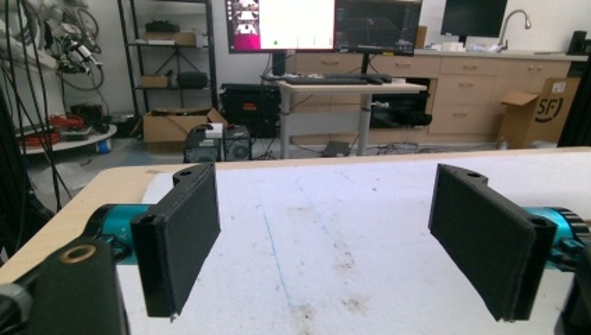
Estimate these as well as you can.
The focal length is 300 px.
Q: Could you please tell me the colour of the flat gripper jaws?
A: Black
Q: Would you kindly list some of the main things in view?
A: Gripper jaws, a white-covered table, monitors, a desk, cardboard boxes, shelves, cabinets and a tap
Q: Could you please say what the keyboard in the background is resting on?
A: The keyboard is on top of the desk in the background.
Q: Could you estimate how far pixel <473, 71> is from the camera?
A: about 2.71 m
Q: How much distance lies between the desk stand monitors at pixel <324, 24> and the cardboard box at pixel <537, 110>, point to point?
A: about 2.05 m
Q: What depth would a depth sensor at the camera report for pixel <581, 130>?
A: about 1.24 m
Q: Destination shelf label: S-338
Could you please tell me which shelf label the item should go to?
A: The item should go to the shelf labelled S-338.
